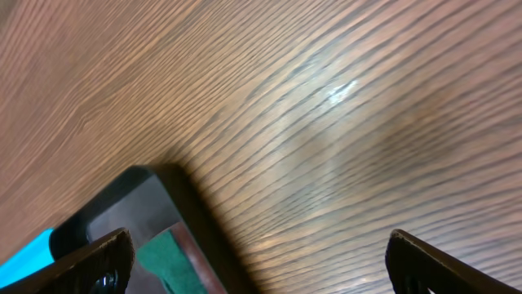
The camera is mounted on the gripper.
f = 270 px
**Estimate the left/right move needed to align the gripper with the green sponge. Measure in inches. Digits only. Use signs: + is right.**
-3.6

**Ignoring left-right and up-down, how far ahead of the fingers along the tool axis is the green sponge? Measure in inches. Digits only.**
4.3

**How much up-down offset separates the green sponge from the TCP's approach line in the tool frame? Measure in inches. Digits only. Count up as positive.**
-5.0

